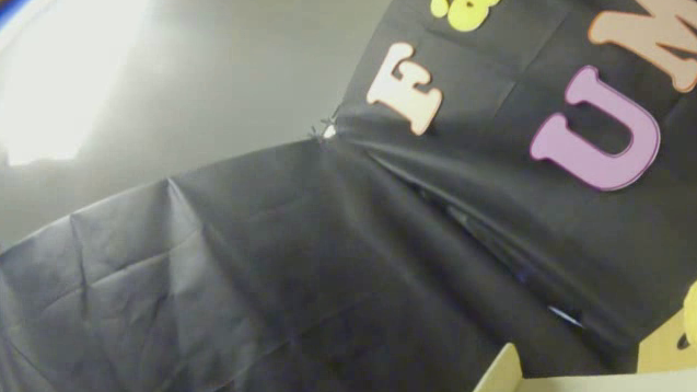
**Question:** In the actual world, the spot at pixel (404, 371) is how far from the spot at pixel (341, 138) (cm)?
**Answer:** 98.3 centimetres

**Question:** For this image, determine the depth of the spot at pixel (210, 292). (in cm)
**Answer:** 76.0 centimetres

**Question:** I'm wondering how far the spot at pixel (300, 161) is from the spot at pixel (536, 223). (in cm)
**Answer:** 78.3 centimetres

